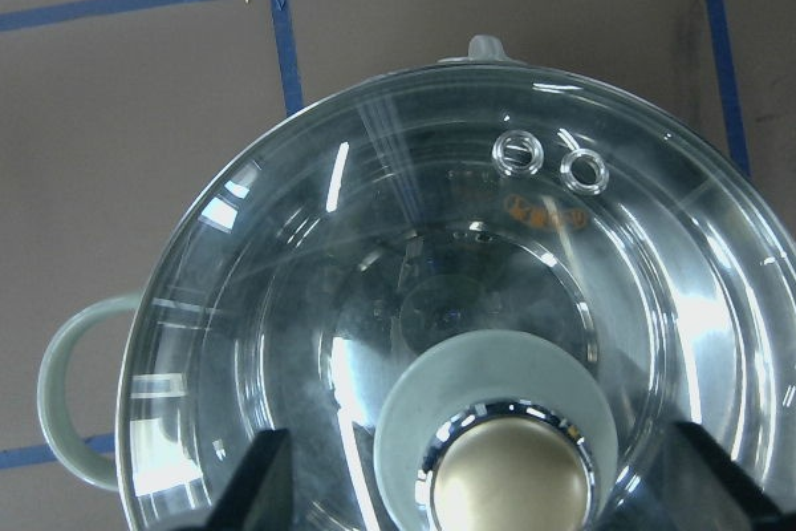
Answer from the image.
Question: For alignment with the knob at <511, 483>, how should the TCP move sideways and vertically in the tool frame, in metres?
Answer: 0.007 to the right, then 0.001 down

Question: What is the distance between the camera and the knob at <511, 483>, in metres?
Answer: 0.140

